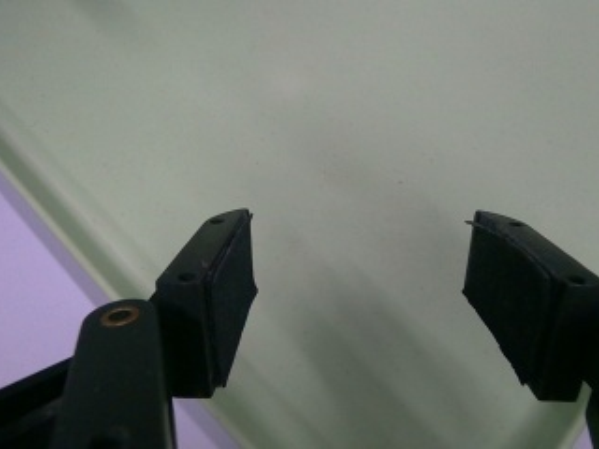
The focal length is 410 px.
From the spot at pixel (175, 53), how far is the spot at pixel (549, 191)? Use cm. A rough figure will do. I get 16 cm.
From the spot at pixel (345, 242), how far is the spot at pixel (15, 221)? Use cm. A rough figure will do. I get 12 cm.
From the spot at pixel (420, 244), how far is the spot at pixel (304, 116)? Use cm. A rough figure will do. I get 7 cm.
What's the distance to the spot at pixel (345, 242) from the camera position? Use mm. 144 mm, roughly.
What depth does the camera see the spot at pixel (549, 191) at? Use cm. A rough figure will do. Approximately 15 cm.
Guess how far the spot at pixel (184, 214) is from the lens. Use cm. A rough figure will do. Close to 15 cm.
